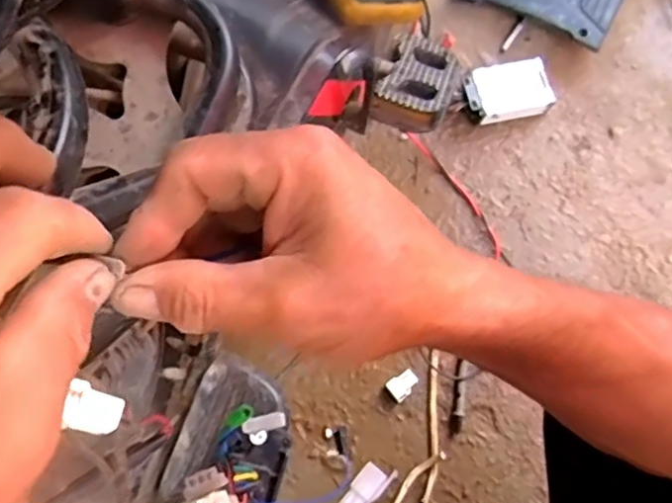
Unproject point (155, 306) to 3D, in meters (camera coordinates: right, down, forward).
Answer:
(-0.062, 0.019, 0.221)

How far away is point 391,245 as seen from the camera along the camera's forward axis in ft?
0.71

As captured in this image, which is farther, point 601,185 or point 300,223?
point 601,185

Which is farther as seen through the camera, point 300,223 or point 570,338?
point 570,338

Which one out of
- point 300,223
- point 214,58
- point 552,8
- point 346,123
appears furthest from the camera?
point 552,8

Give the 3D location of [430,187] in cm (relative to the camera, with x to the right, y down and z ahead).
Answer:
(12.6, -8.7, 81.2)

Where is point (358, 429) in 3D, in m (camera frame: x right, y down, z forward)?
(0.029, 0.212, 0.756)

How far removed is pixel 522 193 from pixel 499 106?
12.3 cm

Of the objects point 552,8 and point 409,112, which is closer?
point 409,112

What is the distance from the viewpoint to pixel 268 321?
0.21 m

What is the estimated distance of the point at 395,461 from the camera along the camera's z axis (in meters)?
0.75

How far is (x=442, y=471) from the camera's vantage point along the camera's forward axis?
743mm

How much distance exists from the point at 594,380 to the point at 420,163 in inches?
22.29

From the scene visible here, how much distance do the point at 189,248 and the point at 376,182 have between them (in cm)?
7.8

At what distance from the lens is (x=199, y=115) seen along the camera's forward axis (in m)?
0.34

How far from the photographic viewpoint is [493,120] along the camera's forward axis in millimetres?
820

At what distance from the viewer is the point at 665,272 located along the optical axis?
0.78 meters

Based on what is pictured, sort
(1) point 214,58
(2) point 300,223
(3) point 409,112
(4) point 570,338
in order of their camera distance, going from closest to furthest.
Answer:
(2) point 300,223 < (4) point 570,338 < (1) point 214,58 < (3) point 409,112

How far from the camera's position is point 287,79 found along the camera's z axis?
1.542 feet

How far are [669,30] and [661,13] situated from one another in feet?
0.14

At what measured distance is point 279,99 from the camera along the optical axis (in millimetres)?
471

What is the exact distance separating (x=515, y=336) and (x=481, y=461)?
1.852 feet

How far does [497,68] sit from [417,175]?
184 millimetres
